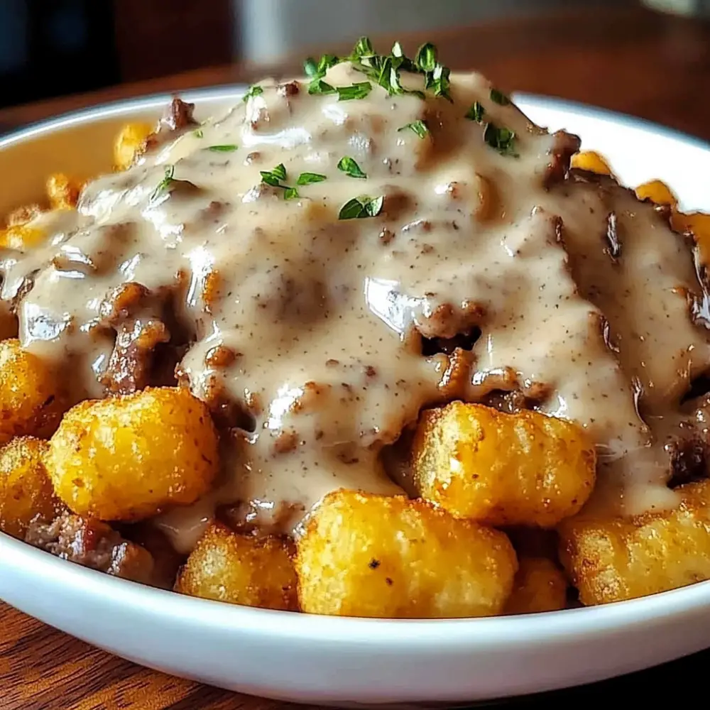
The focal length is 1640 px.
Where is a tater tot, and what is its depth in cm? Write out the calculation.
Position in the image: (400, 560)
Edge pixels: (298, 549), (515, 571)
Apparent size = √((515 - 298)² + (571 - 549)²) = 218 px
Physical size ≈ 3.2 cm
Distance from the camera = focal length × physical size / apparent size = 1640 × 3.2 / 218 = 24.1 cm
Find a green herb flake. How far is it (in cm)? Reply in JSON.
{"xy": [361, 208], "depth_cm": 28.0}
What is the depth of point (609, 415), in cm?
26.4
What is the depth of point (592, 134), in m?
0.387
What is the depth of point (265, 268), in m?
0.273
